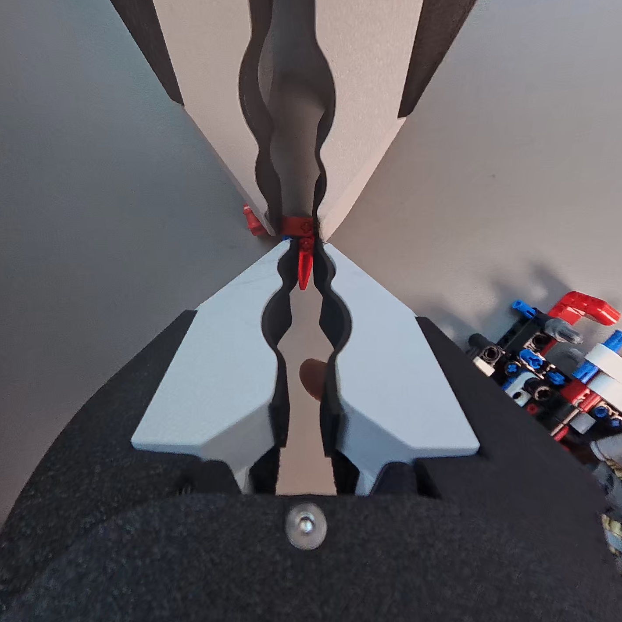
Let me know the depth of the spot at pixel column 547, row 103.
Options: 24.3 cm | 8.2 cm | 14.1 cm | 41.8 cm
14.1 cm
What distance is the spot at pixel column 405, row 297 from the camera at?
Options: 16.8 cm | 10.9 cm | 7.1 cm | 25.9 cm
16.8 cm
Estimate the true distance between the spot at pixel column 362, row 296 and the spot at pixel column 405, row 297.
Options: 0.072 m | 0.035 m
0.072 m
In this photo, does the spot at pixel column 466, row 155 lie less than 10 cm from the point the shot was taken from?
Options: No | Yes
No
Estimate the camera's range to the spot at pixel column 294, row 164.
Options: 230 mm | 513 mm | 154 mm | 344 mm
154 mm
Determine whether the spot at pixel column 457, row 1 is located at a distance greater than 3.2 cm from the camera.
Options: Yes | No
Yes
